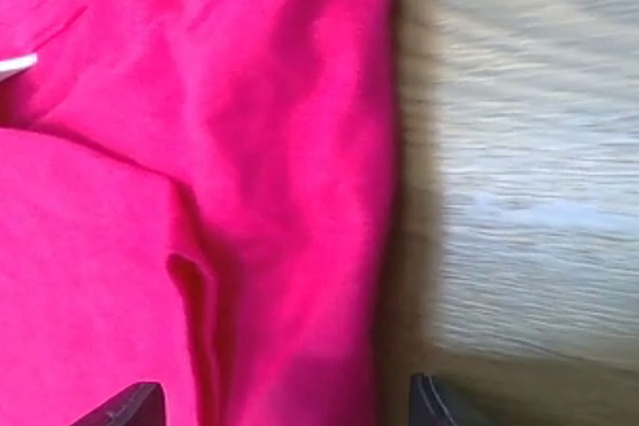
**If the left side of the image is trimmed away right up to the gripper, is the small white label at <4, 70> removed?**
yes

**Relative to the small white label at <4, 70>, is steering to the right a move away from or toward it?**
away from

